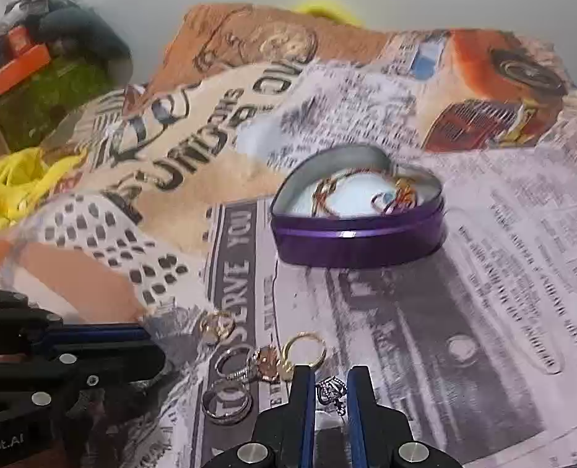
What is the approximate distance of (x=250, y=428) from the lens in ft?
0.458

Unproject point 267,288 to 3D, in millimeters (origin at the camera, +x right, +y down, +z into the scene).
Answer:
(-12, 30, 210)

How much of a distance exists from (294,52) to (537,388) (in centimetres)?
59.1

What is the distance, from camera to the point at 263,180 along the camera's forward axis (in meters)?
0.309

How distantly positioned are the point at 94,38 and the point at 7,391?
1.762m

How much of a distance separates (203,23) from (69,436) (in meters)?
0.730

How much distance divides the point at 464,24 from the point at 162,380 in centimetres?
145.6

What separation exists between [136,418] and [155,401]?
0.013m

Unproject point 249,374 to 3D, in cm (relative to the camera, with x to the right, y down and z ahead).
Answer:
(-1.8, 6.3, 16.4)

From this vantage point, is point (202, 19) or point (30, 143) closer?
point (202, 19)

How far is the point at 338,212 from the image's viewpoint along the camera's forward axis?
223mm

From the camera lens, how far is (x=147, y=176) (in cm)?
28.3

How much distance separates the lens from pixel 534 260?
18.8 cm

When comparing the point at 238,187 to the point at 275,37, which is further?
the point at 275,37

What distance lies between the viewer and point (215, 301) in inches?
8.19

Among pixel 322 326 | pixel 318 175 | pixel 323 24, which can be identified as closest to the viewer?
pixel 322 326

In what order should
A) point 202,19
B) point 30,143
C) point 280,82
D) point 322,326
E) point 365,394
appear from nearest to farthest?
point 365,394 → point 322,326 → point 280,82 → point 202,19 → point 30,143

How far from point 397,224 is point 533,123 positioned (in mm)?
269

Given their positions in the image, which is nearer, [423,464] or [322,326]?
[423,464]

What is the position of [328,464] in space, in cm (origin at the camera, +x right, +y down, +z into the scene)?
(1.3, 8.4, 12.1)

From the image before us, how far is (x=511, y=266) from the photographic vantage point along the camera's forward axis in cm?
18.6

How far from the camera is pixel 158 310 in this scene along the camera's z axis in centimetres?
20.6

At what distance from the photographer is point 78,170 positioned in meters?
0.381
